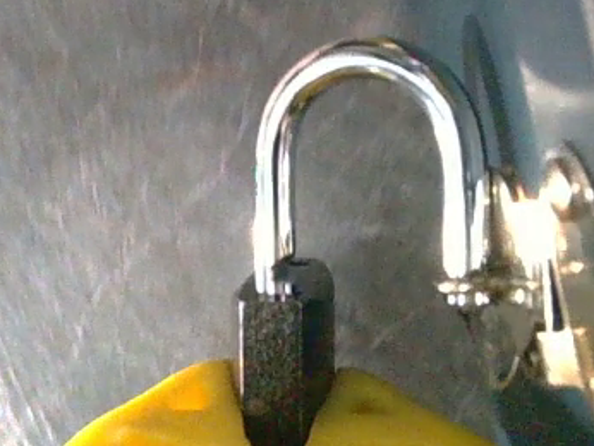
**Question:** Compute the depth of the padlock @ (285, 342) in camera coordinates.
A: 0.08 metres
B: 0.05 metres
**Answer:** A

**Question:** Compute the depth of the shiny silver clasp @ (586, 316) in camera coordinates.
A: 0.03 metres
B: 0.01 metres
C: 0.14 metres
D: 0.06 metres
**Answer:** D

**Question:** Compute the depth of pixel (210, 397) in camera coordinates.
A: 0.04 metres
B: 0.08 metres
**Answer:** B

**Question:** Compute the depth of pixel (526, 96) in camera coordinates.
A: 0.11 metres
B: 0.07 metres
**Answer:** B

